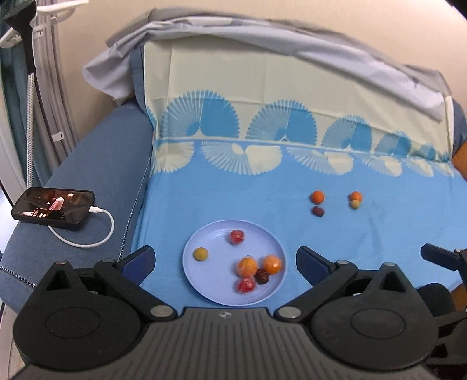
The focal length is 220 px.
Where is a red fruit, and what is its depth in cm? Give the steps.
Location: (247, 284)
Edges: (236, 287), (255, 282)
Apparent size = sqrt((255 - 236)^2 + (287 - 282)^2) = 20 px
Real size ≈ 3.3 cm
Distance from the camera = focal length * real size / apparent size = 220 * 3.3 / 20 = 36.3 cm
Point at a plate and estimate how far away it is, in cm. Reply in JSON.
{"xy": [214, 277], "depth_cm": 38.4}
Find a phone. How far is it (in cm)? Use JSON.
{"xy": [54, 207], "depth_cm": 26.2}
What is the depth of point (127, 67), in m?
0.579
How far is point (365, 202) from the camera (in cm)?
56.4
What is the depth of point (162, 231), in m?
0.463
